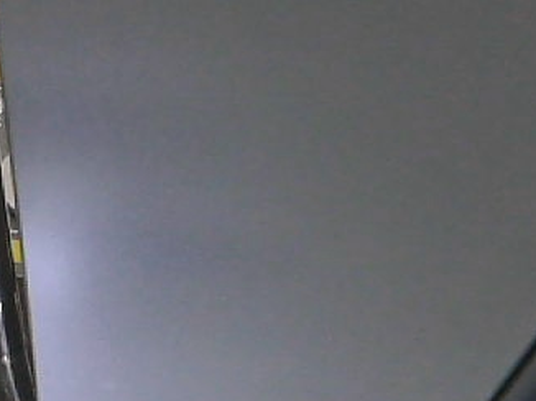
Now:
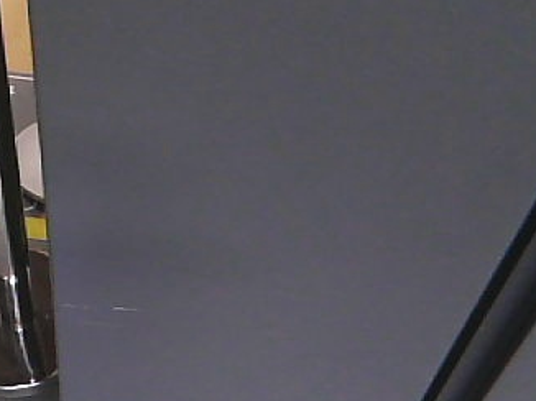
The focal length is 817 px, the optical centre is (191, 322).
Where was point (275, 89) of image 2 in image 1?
[282, 170]
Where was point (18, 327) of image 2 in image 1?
[6, 360]
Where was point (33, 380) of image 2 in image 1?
out of view
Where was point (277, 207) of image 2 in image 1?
[281, 287]
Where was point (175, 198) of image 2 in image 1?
[170, 276]
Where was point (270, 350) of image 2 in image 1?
out of view
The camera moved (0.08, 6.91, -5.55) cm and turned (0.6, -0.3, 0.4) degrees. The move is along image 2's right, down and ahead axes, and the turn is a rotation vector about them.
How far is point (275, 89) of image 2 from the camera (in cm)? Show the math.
Match in image 1: (282, 170)
Lens distortion: small
Corrected for the turn = (282, 170) rotated by (-0.6, 0.3, -0.4) degrees = (285, 178)
Parallax in y = 178 − 89 = 89 px
Pixels from centre = 178 − 322 = -144 px
Depth = (focal length × move down − pixels from centre × move ahead) ÷ parallax = (817 × 6.91 − (-144) × (-5.55)) ÷ 89 = (5645.47 − 799.2) ÷ 89 = 4846.27 ÷ 89 = 54.5 cm
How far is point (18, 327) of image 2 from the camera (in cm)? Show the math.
Match in image 1: (6, 360)
Lens distortion: small
Corrected for the turn = (6, 360) rotated by (-0.6, 0.3, -0.4) degrees = (11, 370)
Parallax in y = 370 − 327 = 43 px
Pixels from centre = 370 − 322 = 48 px
Depth = (focal length × move down − pixels from centre × move ahead) ÷ parallax = (817 × 6.91 − 48 × (-5.55)) ÷ 43 = (5645.47 − (-266.4)) ÷ 43 = 5911.87 ÷ 43 = 137.5 cm
